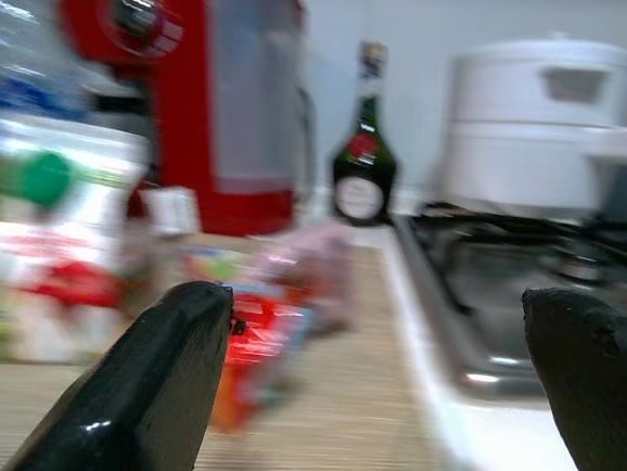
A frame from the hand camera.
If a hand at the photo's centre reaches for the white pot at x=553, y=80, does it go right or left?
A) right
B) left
A

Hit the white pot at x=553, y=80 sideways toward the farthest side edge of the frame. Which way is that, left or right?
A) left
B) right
A

